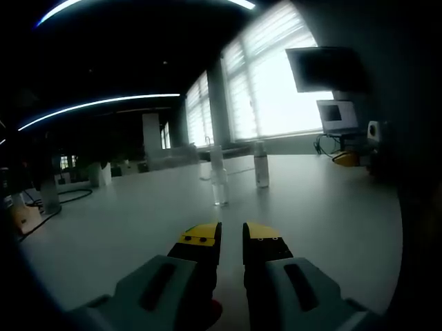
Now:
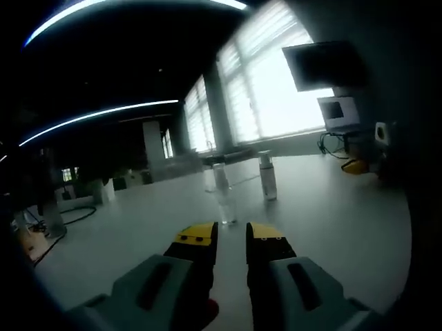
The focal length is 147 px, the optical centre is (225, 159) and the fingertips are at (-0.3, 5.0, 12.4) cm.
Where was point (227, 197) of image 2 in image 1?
[221, 178]
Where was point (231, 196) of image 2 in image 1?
[225, 179]
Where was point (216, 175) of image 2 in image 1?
[212, 158]
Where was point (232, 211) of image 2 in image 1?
[225, 194]
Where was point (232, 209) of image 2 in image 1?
[225, 193]
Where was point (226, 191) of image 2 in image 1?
[220, 172]
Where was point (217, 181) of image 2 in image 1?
[213, 162]
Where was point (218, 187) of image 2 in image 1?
[213, 168]
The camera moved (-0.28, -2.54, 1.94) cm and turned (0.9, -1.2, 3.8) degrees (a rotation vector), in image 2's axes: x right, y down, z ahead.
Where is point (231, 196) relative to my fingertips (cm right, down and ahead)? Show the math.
In image 1: (225, 179)
Lens distortion: small
With the camera's turn undone = (225, 179) rotated by (-0.9, 1.2, -3.8) degrees = (229, 181)
Disparity in y = 181 - 196 = -15 px
Pixels from centre = 181 - 159 = 22 px
Depth = (focal length * move down - pixels from centre * move ahead) / disparity = (147 * (-2.54) - 22 * 1.94) / (-15) = (-373.38 - 42.68) / (-15) = -416.06 / (-15) = 27.7 cm
Right of the camera = (x - centre x) * depth / focal length = (231 - 225) * 27.7 / 147 = 1.1 cm
Down from the camera = (y - centre y) * depth / focal length = (196 - 159) * 27.7 / 147 = 7.0 cm
Offset = (right, down, depth) - fingertips = (1.1, 7.0, 27.7) - (-0.3, 5.0, 12.4) = (1.4, 2.0, 15.3) cm
If I closed now, would that point be between the fingertips? no
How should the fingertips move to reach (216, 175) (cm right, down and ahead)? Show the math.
In image 1: (212, 158)
Lens distortion: small
With the camera's turn undone = (212, 158) rotated by (-0.9, 1.2, -3.8) degrees = (215, 161)
Disparity in y = 161 - 175 = -14 px
Pixels from centre = 161 - 159 = 2 px
Depth = (focal length * move down - pixels from centre * move ahead) / disparity = (147 * (-2.54) - 2 * 1.94) / (-14) = (-373.38 - 3.88) / (-14) = -377.26 / (-14) = 26.9 cm
Right of the camera = (x - centre x) * depth / focal length = (216 - 225) * 26.9 / 147 = -1.6 cm
Down from the camera = (y - centre y) * depth / focal length = (175 - 159) * 26.9 / 147 = 2.9 cm
Offset = (right, down, depth) - fingertips = (-1.6, 2.9, 26.9) - (-0.3, 5.0, 12.4) = (-1.3, -2.1, 14.5) cm
If I closed now, would that point be between the fingertips? no
